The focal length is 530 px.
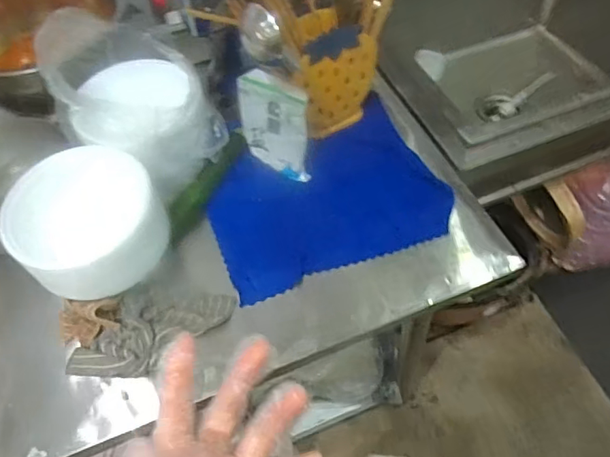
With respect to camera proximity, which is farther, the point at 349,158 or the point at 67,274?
the point at 349,158

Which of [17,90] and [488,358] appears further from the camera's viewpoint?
[488,358]

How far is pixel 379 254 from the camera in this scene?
0.70 m

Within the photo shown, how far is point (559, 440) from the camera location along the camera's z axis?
1242 millimetres

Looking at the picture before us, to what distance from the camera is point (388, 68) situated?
0.95 m

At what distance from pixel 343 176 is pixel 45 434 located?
0.60 m

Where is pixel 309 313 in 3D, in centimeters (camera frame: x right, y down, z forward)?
(0.5, 10.5, 65.2)

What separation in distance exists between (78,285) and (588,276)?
140.4 centimetres

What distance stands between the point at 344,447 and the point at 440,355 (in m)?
0.35

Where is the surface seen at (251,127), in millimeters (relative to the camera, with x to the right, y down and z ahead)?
(-78, -147, 772)

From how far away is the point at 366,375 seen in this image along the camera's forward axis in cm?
117.0

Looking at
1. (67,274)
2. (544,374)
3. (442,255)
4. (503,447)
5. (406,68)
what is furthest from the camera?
(544,374)

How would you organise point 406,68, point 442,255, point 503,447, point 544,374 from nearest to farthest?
point 442,255
point 406,68
point 503,447
point 544,374

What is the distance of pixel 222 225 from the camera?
73.8 cm

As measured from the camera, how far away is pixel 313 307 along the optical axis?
2.162ft

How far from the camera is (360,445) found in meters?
1.31

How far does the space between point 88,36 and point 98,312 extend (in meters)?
0.35

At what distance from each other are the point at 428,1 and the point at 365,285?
2.724 feet

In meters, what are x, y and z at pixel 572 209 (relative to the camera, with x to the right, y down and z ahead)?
(0.581, -0.041, 1.152)

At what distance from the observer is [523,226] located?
142.5cm

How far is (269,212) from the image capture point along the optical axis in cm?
75.1

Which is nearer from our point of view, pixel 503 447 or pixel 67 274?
pixel 67 274

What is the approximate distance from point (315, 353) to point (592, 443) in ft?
3.18
